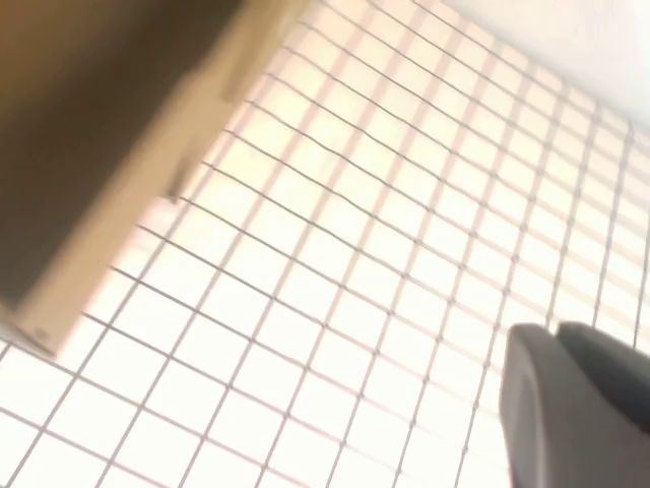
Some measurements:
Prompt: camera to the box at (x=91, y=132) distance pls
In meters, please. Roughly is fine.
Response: 0.48 m

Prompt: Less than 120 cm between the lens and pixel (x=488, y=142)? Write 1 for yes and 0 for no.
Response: 1

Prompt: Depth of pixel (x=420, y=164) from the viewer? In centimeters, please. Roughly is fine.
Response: 60 cm

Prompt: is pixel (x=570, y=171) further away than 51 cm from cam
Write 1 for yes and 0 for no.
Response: 1

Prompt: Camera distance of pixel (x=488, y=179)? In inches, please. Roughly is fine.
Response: 24 in

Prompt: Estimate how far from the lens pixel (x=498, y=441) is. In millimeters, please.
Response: 500 mm

